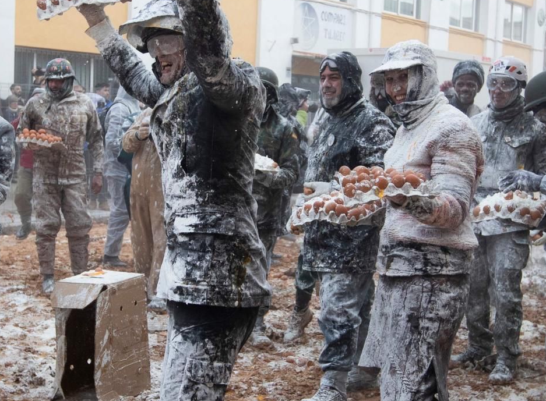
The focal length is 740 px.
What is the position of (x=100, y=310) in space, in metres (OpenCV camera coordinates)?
(-1.12, 0.71, 4.78)

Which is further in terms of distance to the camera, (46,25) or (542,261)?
(46,25)

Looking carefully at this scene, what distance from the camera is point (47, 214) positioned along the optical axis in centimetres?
767

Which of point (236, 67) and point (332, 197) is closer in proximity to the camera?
point (236, 67)

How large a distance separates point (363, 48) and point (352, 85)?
12383 mm

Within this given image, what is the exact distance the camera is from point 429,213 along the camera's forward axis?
318 cm

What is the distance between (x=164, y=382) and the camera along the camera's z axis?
289cm

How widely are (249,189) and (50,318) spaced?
4.46 metres

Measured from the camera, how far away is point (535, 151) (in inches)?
232

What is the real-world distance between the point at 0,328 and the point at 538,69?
2658 centimetres

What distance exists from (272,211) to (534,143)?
2170 mm

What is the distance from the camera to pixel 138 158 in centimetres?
700

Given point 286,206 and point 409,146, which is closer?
point 409,146

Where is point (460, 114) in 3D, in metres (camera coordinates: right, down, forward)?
(0.88, -0.41, 3.48)

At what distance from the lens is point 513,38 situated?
2866cm

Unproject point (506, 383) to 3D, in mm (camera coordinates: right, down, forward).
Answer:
(1718, 1346, 5621)

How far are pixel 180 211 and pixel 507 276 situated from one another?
362cm

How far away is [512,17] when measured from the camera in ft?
92.9

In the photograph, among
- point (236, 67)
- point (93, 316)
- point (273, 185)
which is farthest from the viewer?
point (273, 185)

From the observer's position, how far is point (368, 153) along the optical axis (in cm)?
497

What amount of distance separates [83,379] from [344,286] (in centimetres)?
184

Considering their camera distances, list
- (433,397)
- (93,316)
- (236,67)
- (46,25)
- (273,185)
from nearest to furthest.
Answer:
(236,67) → (433,397) → (93,316) → (273,185) → (46,25)

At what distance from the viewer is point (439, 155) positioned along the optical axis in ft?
11.3
